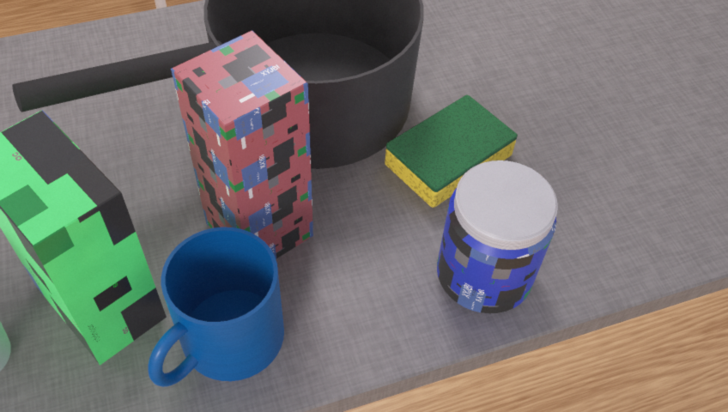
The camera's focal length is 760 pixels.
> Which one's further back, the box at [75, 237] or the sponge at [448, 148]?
the sponge
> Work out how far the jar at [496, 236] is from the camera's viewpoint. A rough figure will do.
551 mm
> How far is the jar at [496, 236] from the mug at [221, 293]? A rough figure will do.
237 mm
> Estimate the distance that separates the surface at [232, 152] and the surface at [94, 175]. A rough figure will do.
91 mm
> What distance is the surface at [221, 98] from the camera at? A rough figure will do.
515 mm
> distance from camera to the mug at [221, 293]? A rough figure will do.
635 mm
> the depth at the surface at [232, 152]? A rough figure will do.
523 mm
